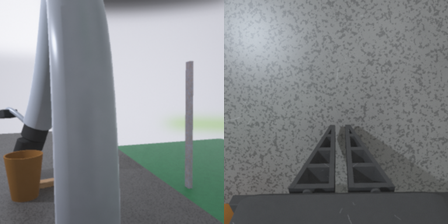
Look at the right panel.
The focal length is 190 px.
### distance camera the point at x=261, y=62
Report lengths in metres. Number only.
0.161

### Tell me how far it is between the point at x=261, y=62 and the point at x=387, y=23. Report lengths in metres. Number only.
0.106

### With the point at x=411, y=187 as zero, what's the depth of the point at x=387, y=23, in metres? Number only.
-0.023

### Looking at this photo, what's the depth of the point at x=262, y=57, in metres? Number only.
0.160

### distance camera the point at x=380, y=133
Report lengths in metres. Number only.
0.166

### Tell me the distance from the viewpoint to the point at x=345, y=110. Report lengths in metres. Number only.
0.164

